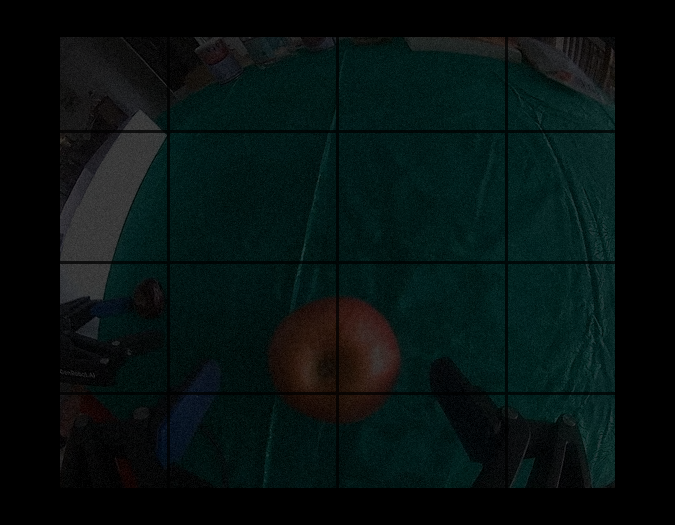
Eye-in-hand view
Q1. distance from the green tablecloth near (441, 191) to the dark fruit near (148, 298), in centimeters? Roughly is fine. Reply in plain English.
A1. Roughly 27 cm.

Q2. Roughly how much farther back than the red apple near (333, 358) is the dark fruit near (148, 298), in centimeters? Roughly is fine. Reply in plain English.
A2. Depth difference is 9 cm.

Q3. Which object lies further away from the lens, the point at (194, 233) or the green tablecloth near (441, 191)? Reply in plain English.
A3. I'd go with the point at (194, 233).

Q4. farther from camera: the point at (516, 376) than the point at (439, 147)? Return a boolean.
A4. False

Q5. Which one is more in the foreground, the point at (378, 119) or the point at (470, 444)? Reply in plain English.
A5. That would be the point at (470, 444).

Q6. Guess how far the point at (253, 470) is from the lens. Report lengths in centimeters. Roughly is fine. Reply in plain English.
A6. Somewhere near 13 cm.

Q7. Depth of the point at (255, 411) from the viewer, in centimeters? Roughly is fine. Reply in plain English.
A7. It's roughly 15 cm from the lens.

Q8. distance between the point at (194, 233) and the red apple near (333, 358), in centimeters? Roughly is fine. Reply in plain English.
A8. About 21 cm.

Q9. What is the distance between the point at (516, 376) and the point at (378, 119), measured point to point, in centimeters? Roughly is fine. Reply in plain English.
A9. Approximately 25 cm.

